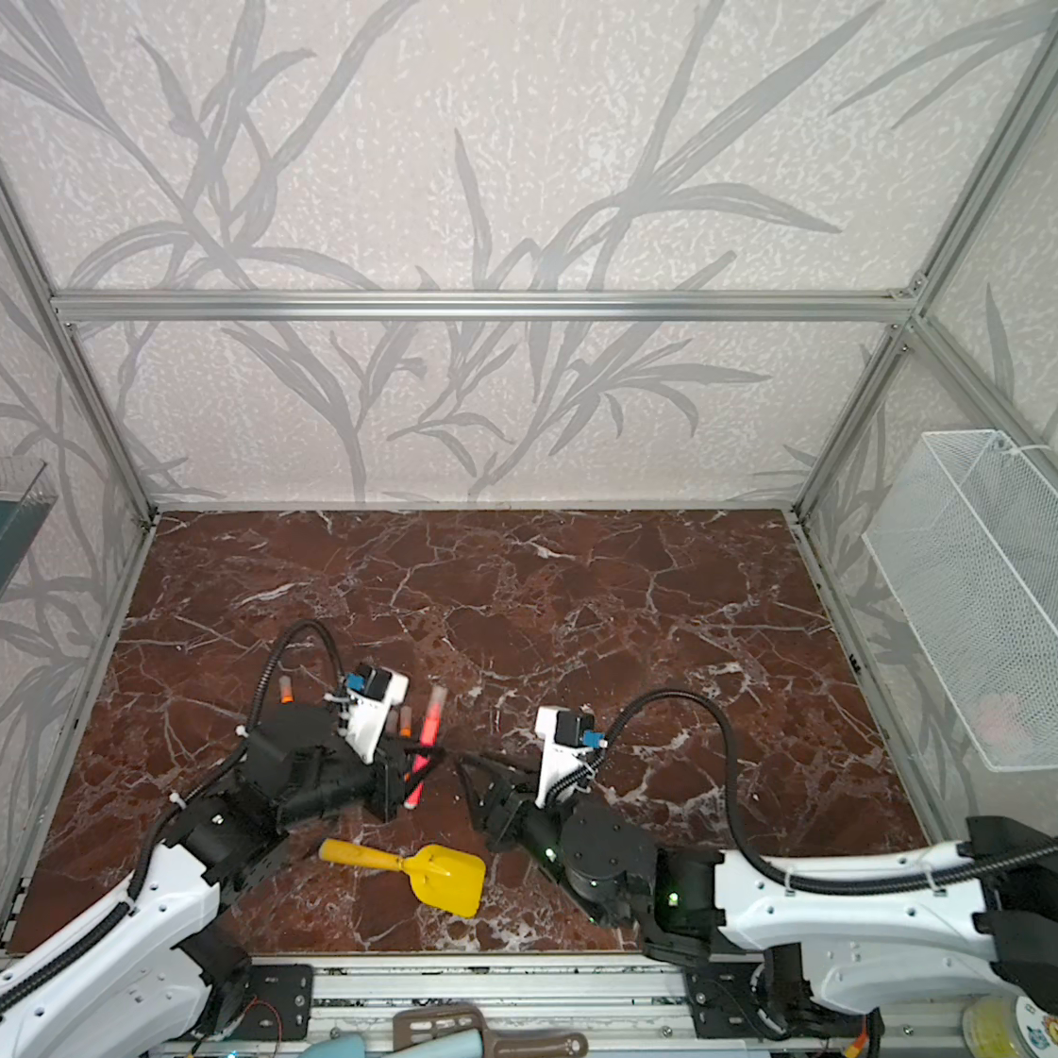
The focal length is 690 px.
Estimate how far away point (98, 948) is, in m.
0.481
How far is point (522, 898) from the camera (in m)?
0.826
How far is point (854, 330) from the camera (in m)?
1.025
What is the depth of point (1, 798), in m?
0.894
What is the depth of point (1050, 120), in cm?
77.7
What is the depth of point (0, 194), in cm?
83.7
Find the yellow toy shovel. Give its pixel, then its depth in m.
(445, 878), 0.824 m
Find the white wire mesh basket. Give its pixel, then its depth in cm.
(1039, 633), 64.6 cm
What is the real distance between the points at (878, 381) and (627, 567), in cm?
46.2
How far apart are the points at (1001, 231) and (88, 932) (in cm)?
119.9
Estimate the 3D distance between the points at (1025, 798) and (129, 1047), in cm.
97.8
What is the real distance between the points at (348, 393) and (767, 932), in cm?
89.1
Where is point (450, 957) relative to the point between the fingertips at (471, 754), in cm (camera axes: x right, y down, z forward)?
-2.1, 24.6, 5.9
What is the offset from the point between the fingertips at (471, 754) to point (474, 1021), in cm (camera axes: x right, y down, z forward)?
0.3, 27.8, -0.4
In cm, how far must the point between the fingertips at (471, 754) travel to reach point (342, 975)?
30.4
